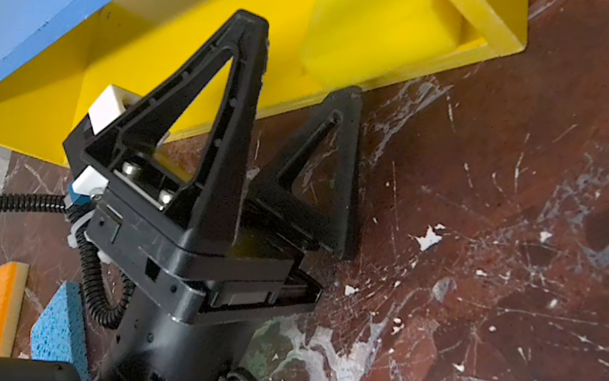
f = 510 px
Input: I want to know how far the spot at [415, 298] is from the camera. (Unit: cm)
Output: roughly 24.2 cm
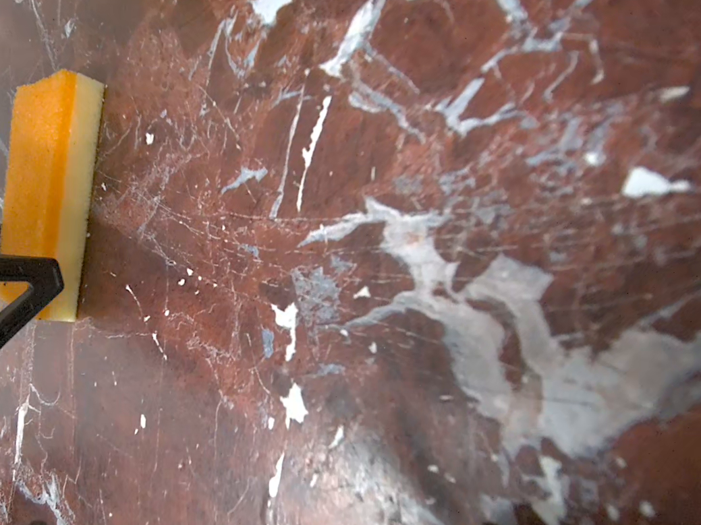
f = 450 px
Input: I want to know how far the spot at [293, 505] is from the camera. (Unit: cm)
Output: roughly 13.1 cm
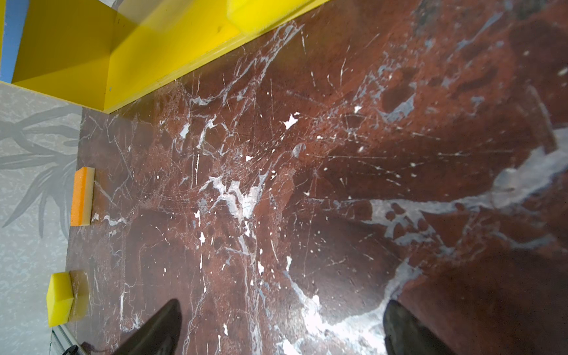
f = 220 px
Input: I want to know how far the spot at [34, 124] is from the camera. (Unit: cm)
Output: roughly 57.9 cm
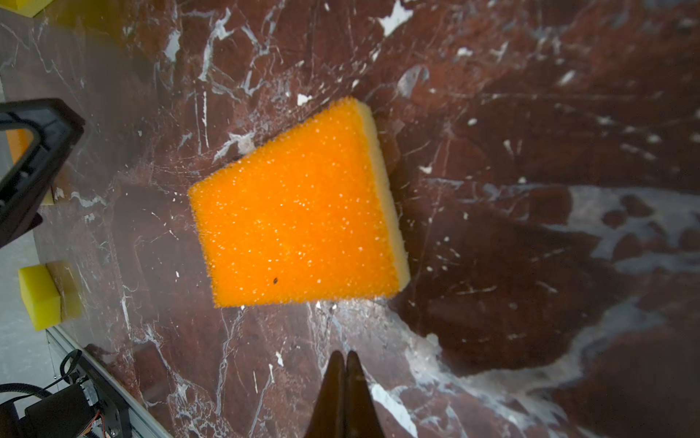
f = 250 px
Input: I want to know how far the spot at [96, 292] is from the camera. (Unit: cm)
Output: roughly 32.4 cm
